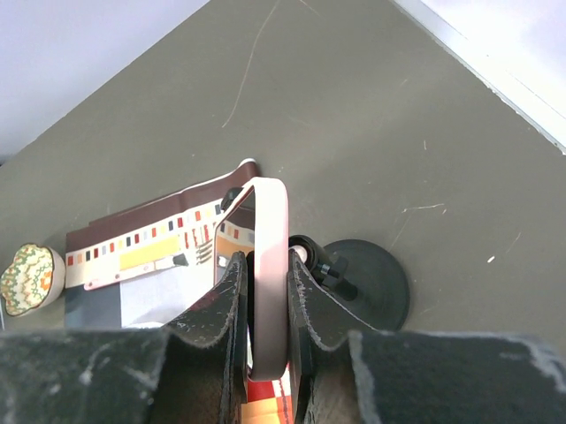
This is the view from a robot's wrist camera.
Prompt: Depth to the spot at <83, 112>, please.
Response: Roughly 586 mm

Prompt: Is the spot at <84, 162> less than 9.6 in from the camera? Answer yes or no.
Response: No

